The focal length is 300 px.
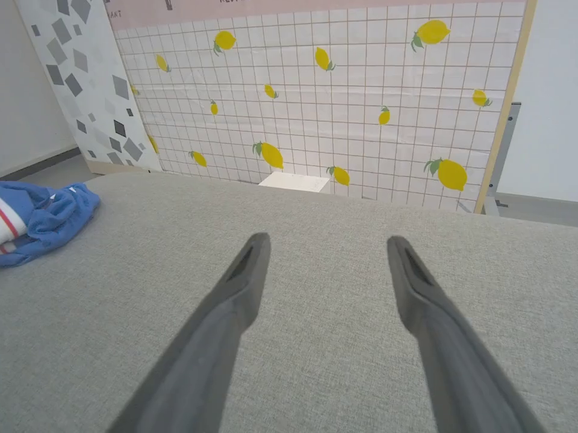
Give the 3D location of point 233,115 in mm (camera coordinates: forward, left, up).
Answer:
(1040, 187, 347)

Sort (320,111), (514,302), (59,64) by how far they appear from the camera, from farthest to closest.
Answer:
(59,64)
(320,111)
(514,302)

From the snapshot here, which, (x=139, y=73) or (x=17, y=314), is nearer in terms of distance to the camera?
(x=17, y=314)

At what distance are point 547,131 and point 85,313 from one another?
114.5 cm

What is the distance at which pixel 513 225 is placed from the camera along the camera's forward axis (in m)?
0.344

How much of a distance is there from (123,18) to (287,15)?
2.006 ft

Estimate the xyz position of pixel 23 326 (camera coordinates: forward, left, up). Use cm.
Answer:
(29.6, 25.1, -10.5)

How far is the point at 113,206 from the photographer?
19.05 inches

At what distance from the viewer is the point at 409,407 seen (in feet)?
0.622

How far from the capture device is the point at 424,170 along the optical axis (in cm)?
83.9

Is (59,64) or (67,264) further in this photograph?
(59,64)

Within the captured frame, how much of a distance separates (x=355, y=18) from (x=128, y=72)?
0.867 m

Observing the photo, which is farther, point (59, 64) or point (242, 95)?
point (59, 64)

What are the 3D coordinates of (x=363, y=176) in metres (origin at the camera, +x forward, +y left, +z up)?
(0.938, -0.241, 0.129)

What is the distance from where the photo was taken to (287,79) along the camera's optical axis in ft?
2.906

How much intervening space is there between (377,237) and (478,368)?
29.4cm

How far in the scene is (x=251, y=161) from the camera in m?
1.112

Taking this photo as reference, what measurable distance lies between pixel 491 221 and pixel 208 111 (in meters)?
0.979

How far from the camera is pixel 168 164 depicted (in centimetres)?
131.0

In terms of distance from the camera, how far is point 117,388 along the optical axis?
23.2cm

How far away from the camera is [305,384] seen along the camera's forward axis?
8.39 inches

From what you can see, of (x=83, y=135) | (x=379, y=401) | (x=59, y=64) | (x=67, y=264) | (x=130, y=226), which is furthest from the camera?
(x=83, y=135)

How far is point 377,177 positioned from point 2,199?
32.81 inches
